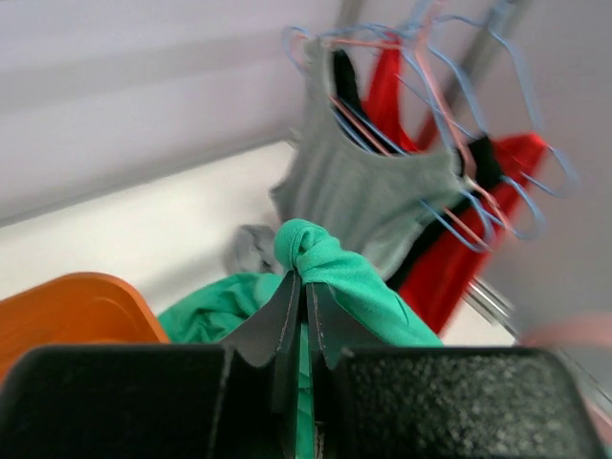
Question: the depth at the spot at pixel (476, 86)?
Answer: 56.8 cm

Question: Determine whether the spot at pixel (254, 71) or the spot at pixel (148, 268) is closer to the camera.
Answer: the spot at pixel (148, 268)

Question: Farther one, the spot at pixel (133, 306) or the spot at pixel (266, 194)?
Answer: the spot at pixel (266, 194)

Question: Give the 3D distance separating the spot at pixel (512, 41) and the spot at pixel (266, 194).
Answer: 49.3 cm

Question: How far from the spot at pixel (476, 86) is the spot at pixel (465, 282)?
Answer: 29.9 cm

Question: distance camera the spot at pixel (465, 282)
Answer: 56.6 cm

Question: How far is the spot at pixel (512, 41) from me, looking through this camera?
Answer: 51.2 cm

